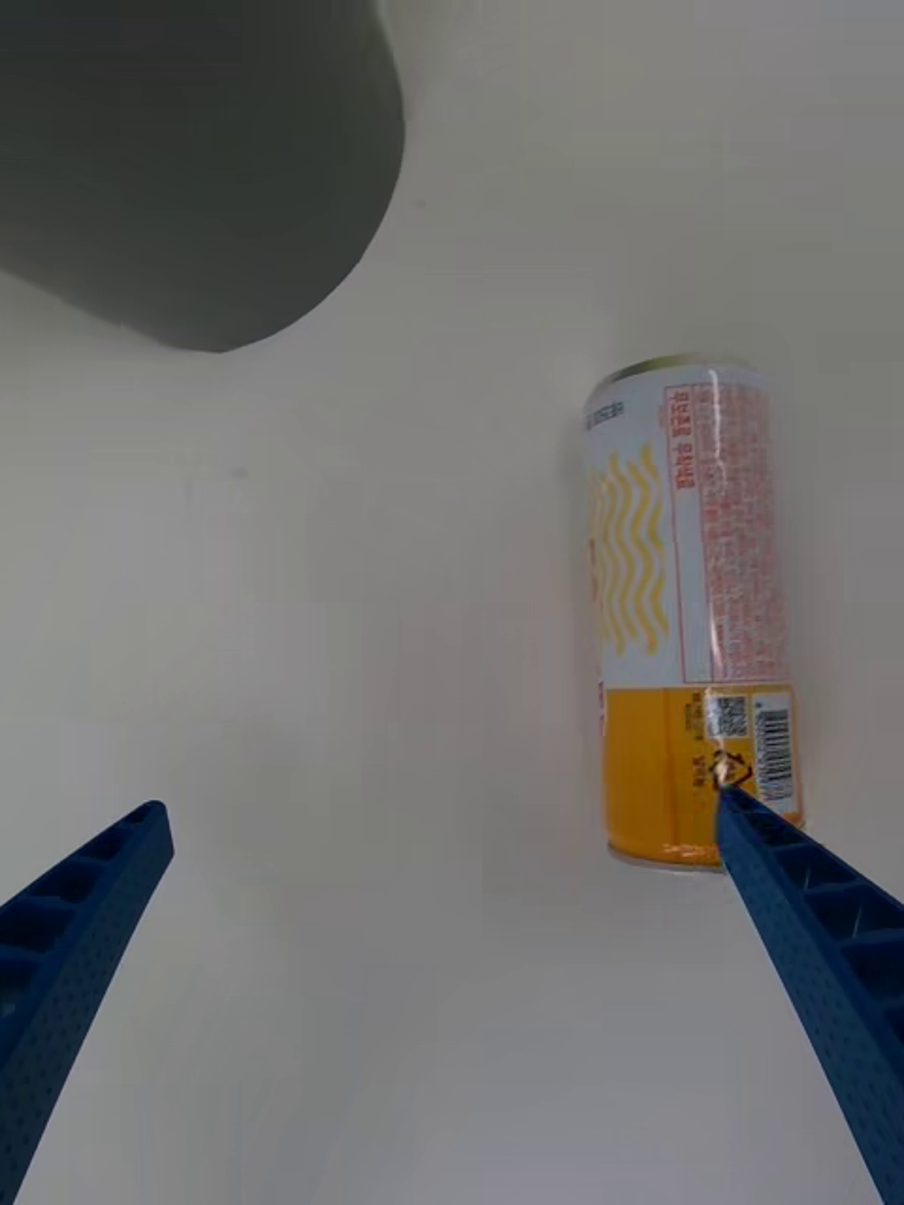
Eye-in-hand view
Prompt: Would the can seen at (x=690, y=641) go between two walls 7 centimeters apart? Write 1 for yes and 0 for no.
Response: 1

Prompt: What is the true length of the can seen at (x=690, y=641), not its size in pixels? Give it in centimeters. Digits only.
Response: 13.0

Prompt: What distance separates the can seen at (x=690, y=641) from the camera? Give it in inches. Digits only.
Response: 7.3

